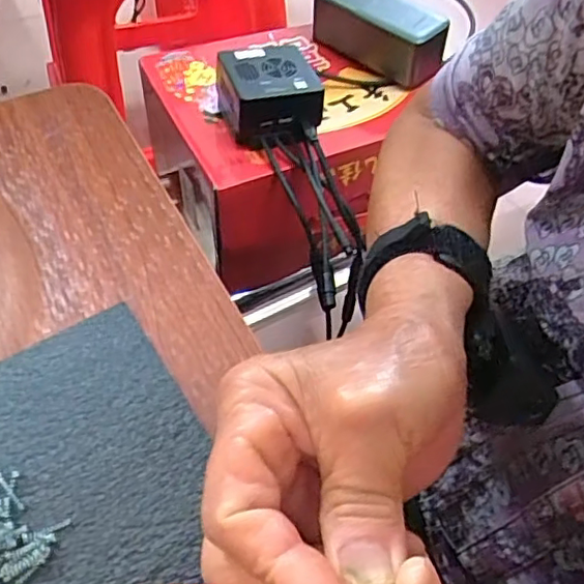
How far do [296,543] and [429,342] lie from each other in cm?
7.7

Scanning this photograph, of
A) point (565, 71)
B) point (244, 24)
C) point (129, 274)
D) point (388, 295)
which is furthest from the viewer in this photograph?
point (244, 24)

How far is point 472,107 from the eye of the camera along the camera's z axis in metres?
0.319

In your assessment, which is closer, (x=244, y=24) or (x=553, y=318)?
(x=553, y=318)

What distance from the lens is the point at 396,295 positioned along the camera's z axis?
24.4cm

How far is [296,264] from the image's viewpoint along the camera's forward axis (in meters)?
0.629

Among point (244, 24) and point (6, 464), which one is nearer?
point (6, 464)

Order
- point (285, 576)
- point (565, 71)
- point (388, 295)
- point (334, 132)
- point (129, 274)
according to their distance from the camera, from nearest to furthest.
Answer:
point (285, 576), point (388, 295), point (565, 71), point (129, 274), point (334, 132)

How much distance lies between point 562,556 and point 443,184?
0.194 m

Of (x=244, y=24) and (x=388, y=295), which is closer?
(x=388, y=295)

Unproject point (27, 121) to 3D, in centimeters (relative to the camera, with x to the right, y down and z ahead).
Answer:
(-18.0, -11.6, 43.1)

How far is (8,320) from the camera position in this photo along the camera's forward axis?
0.339 metres

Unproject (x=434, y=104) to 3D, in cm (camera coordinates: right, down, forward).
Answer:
(7.6, -10.0, 34.0)

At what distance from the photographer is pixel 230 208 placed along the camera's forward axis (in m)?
0.526

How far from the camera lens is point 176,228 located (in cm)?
38.3

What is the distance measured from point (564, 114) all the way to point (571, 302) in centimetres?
8.5

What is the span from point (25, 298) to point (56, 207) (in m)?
0.073

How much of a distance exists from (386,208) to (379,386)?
0.145 metres

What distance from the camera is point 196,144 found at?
540 millimetres

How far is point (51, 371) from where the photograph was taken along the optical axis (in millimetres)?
307

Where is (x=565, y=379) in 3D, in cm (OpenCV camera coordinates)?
(13.9, 4.4, 32.0)

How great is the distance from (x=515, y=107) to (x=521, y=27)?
3.4 cm

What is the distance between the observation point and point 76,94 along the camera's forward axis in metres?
0.448
